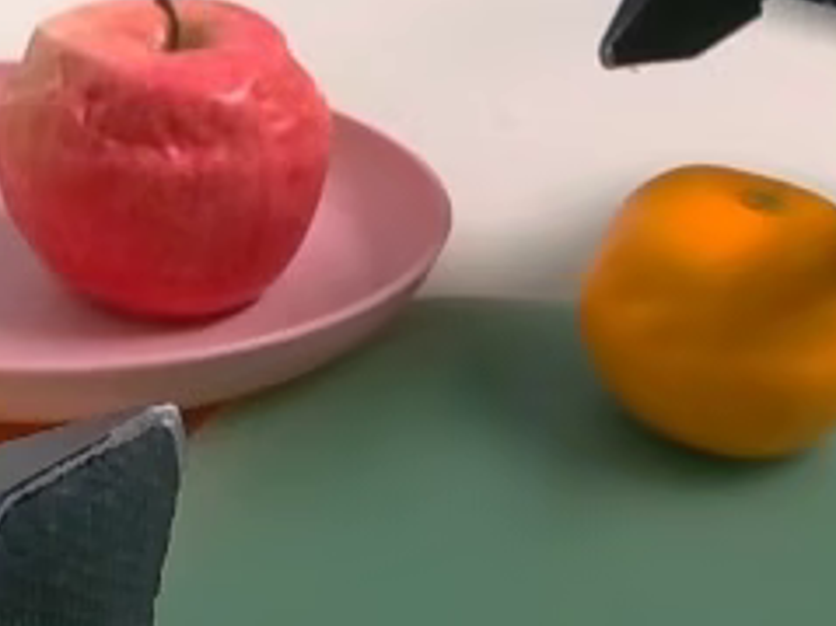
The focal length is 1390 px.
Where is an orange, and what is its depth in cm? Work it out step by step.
Location: (736, 326)
Edges: (678, 437), (801, 190)
Apparent size = sqrt((801 - 678)**2 + (437 - 190)**2) = 276 px
Real size ~ 6.1 cm
Distance = focal length * real size / apparent size = 1390 * 6.1 / 276 = 30.7 cm
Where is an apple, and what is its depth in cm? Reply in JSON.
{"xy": [162, 120], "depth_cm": 30.0}
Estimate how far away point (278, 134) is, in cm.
31.6
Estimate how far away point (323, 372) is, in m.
0.32
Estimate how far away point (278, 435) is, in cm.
29.8
